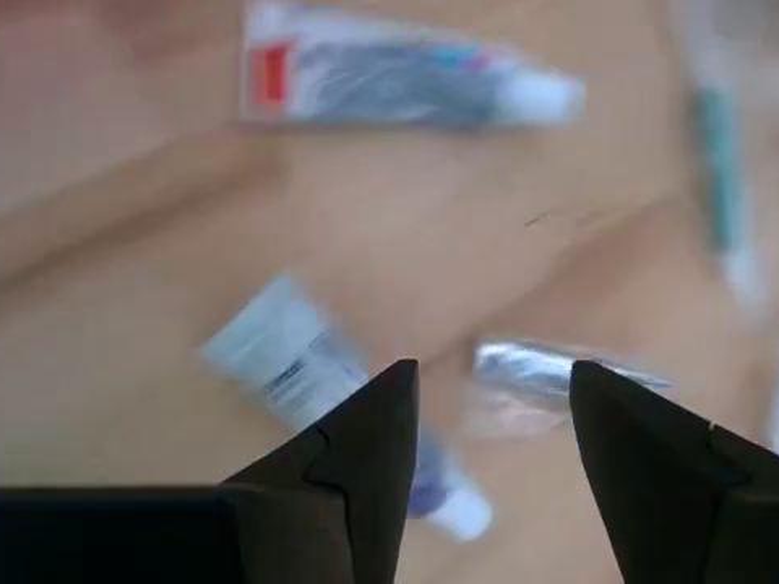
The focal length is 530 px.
1. Is the tubes seen at column 400, row 81 left or right of the robot hand? Use a full sentence.
To bring the tool in line with the tubes seen at column 400, row 81, nudge it left.
2. What is the remaining forward travel for the fingers to reach the tubes seen at column 400, row 81? Use a full sentence.
The forward distance from the fingertips along the gripper's axis to the tubes seen at column 400, row 81 is 0.08 m.
